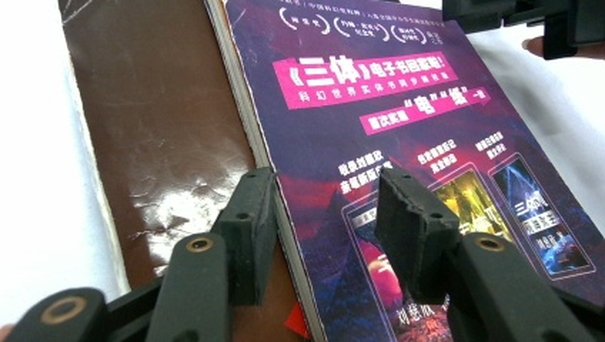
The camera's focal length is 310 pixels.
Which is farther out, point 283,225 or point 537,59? Farther: point 537,59
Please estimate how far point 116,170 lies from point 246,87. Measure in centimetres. Approximately 5.8 cm.
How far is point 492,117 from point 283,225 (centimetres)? Straight line: 16.9 cm.
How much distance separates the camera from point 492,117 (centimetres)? Approximately 19.5 cm.
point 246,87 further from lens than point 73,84 yes
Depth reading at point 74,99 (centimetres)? About 10.7 cm from the camera.
